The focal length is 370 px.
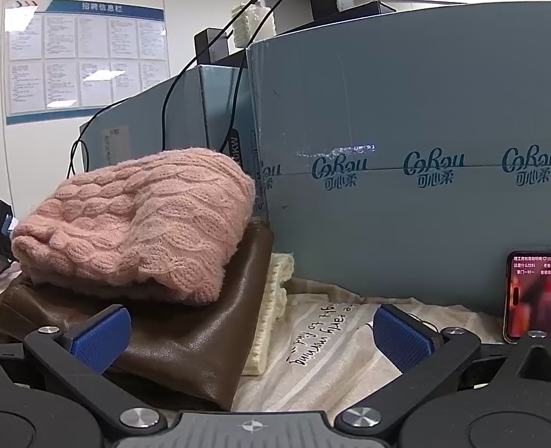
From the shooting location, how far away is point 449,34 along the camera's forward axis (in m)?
0.263

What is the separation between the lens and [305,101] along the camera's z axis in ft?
1.113

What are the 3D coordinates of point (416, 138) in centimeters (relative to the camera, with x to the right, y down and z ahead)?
(12.0, -7.1, 29.8)

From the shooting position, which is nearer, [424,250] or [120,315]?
[120,315]

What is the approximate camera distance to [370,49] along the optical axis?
0.299 meters

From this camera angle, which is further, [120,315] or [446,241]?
[446,241]

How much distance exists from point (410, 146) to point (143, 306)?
248 millimetres

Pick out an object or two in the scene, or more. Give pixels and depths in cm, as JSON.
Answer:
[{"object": "blue-framed notice board", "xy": [86, 58], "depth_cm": 195.5}, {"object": "printed white cloth", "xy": [328, 337], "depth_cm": 28.1}]

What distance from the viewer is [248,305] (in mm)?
268

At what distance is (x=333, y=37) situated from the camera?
312mm

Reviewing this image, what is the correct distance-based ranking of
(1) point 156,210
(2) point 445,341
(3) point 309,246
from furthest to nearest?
1. (3) point 309,246
2. (1) point 156,210
3. (2) point 445,341

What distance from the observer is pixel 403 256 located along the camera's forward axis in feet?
1.065

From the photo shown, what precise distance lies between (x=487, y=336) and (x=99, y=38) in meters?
2.508

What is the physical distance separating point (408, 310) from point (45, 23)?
240.0cm

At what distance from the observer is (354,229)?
0.343 metres

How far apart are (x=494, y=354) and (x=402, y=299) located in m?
0.255

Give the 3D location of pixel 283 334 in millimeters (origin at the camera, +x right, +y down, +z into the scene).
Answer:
(7, 90, 297)

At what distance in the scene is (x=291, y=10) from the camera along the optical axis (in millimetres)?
3432
